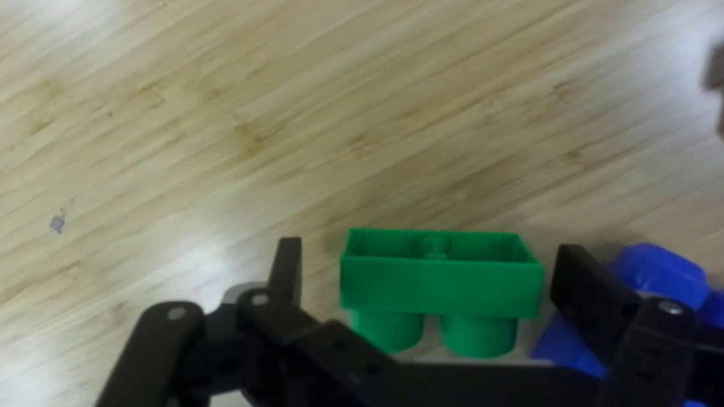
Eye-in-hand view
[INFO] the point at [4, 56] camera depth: 174 mm
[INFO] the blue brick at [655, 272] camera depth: 147 mm
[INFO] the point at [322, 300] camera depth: 177 mm
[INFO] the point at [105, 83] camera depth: 173 mm
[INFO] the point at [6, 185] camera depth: 181 mm
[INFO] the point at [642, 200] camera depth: 168 mm
